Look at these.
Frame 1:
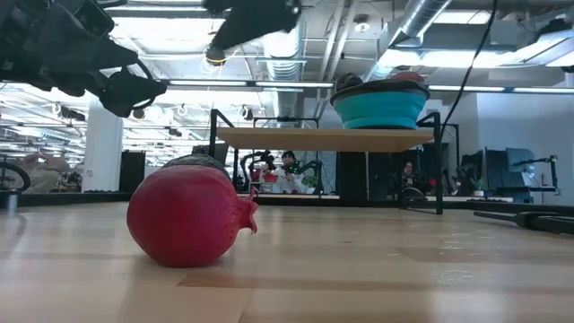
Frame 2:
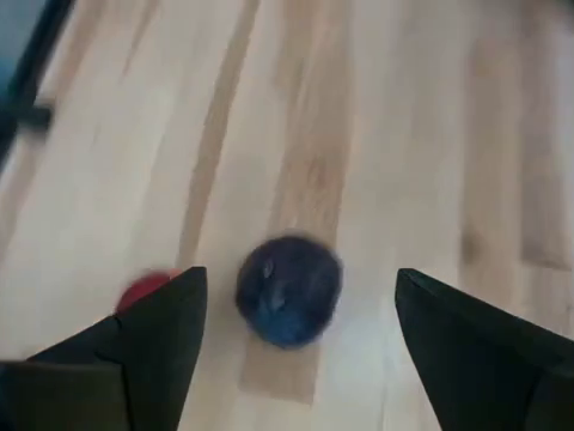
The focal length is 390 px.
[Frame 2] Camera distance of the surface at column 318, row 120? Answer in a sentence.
It's about 295 millimetres away.
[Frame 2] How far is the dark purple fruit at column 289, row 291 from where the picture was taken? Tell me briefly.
Roughly 200 millimetres from the viewpoint.
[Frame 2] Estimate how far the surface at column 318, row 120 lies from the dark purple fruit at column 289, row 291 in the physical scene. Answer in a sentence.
They're about 147 millimetres apart.
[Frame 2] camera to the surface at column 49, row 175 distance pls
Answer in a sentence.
It's about 253 millimetres away.
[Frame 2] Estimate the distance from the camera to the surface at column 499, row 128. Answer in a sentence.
That's 313 millimetres.
